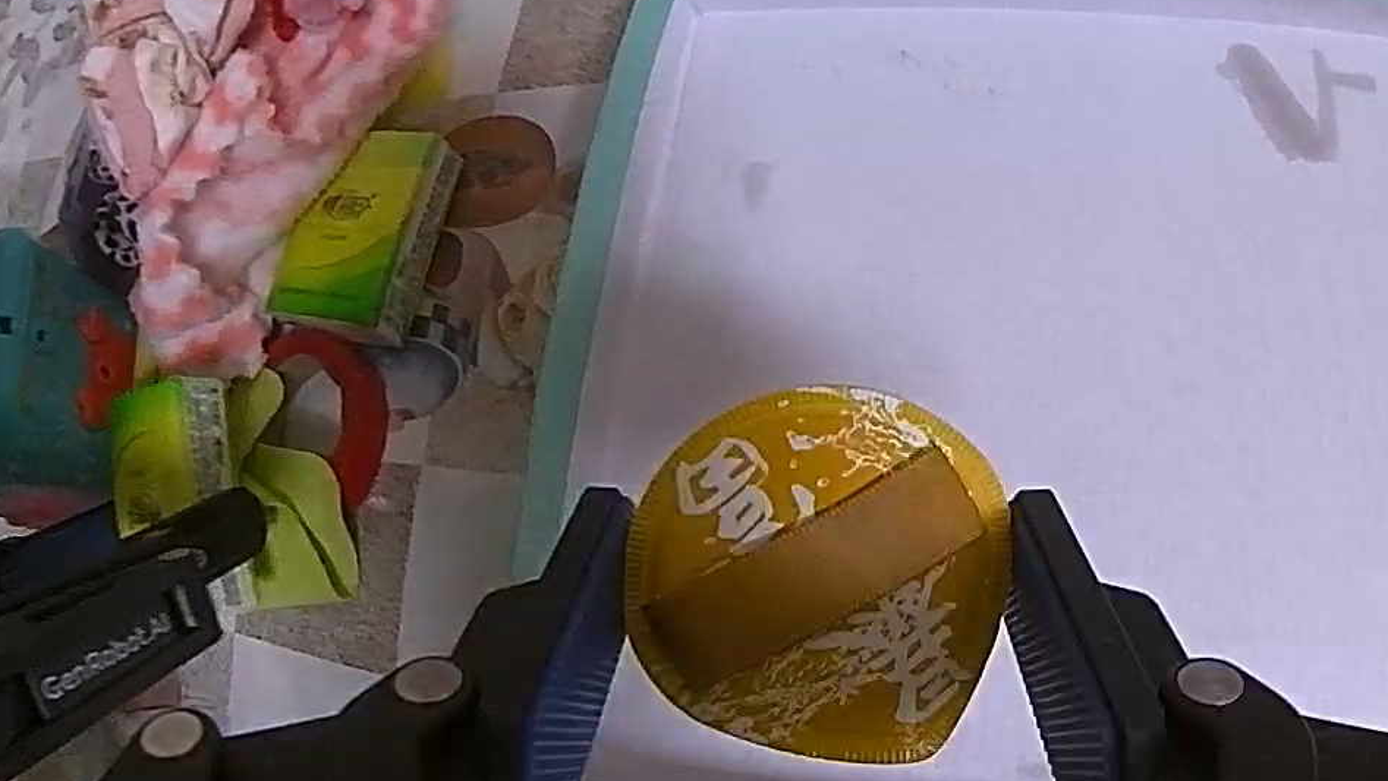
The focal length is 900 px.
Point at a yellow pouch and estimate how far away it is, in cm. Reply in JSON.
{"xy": [884, 664], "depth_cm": 10.2}
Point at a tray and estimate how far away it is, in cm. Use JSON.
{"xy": [1284, 261], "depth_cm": 21.0}
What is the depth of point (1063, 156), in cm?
23.3
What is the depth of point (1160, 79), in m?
0.236
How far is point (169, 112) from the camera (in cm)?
19.3
